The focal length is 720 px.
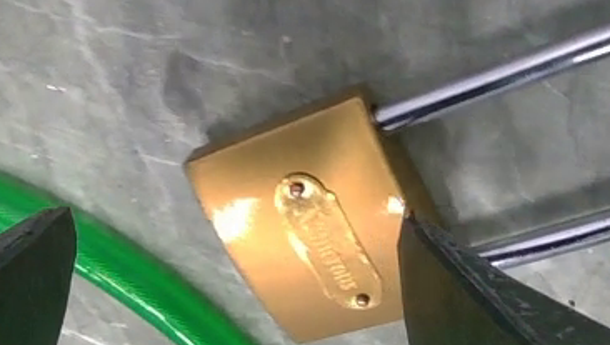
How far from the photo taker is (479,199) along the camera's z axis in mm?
167

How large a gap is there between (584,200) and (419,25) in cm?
5.5

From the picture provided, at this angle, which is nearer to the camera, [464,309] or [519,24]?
[464,309]

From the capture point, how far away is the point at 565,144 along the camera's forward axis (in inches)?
6.15

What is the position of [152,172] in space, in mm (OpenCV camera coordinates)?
(-39, 0, 180)

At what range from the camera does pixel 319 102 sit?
6.24 inches

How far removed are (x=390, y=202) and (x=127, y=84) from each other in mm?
68

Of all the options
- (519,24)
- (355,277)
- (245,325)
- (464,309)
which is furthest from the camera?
(245,325)

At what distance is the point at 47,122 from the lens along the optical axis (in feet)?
0.58

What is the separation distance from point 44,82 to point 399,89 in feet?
0.28

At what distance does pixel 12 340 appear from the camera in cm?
11.2

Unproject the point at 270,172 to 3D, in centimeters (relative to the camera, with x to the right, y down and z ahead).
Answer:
(-0.7, 0.0, 15.5)

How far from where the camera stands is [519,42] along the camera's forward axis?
0.15 meters

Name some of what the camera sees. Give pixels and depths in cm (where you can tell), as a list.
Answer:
- padlock (320, 232): 16.0 cm
- green cable (110, 255)

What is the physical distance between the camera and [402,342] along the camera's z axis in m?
0.19

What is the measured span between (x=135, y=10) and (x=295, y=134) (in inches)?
1.81

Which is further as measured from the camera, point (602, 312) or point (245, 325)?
point (245, 325)

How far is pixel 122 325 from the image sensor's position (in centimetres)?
21.1
